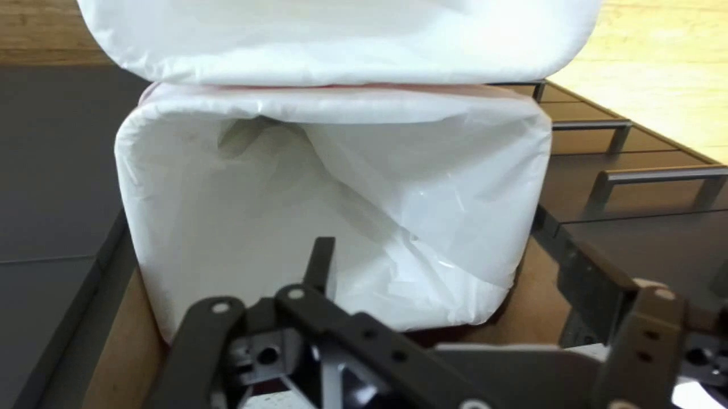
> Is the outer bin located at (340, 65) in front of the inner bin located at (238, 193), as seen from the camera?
Yes.
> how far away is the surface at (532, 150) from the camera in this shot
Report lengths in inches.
Roughly 15.2 in.
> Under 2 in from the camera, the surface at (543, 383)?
No.
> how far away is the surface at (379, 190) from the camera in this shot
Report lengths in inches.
Roughly 20.4 in.
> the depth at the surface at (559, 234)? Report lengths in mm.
Roughly 413 mm.
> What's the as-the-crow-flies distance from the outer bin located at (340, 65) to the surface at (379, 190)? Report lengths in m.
Roughly 0.232 m.
